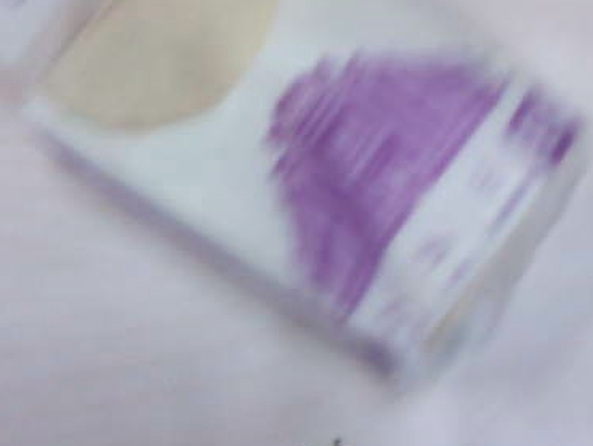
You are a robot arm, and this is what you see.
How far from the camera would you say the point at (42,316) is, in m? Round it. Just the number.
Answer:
0.14
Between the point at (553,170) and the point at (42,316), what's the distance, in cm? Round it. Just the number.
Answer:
9
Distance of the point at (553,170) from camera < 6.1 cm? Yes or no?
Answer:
No
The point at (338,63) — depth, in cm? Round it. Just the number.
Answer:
11
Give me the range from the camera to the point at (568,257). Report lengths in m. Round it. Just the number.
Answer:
0.13
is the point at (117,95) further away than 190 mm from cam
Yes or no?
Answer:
No
